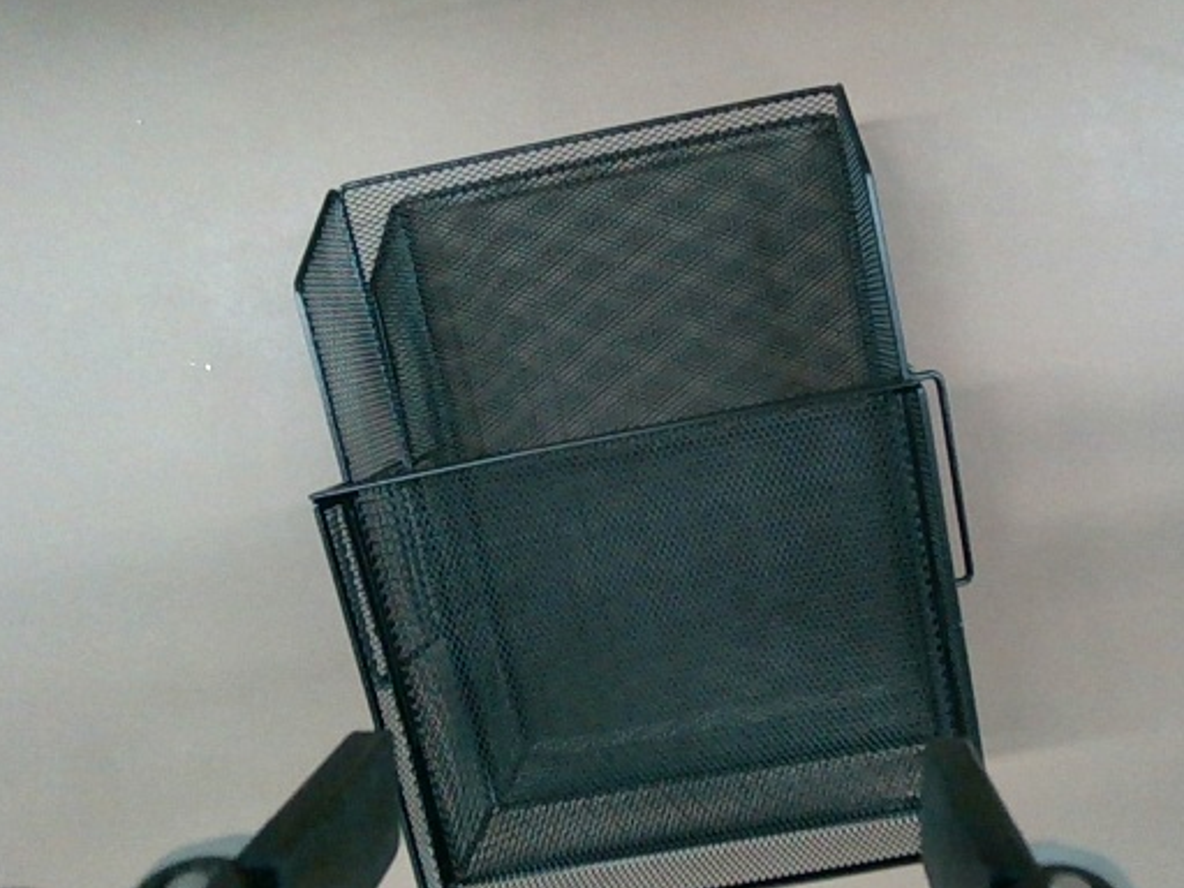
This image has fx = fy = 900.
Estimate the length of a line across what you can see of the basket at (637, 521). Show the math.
Actual span ~ 25.2 cm
Edges: (335, 580), (936, 458)
Span in the image = sqrt((936 - 335)**2 + (580 - 458)**2) = 613 px
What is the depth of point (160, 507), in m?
0.52
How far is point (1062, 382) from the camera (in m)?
0.49
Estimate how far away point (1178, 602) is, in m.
0.51
